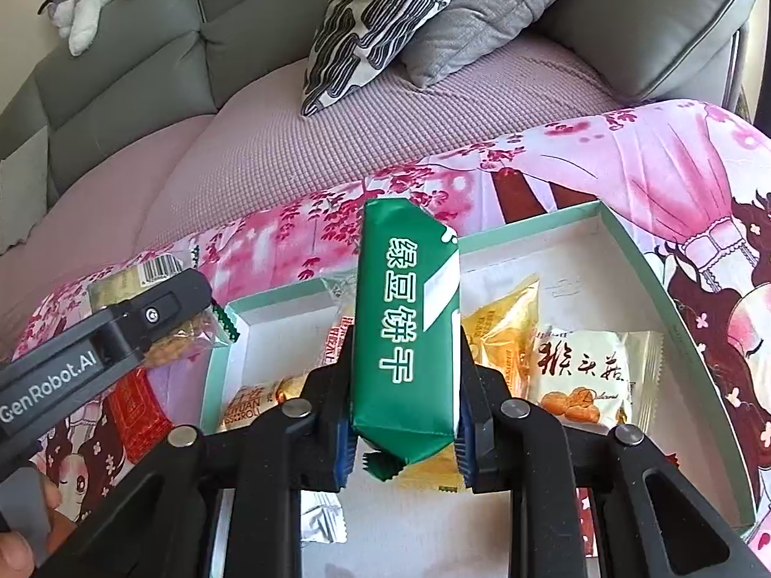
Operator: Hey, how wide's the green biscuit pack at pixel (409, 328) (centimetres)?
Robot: Approx. 2.6 centimetres
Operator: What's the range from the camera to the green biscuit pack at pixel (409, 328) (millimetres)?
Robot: Approx. 89 millimetres
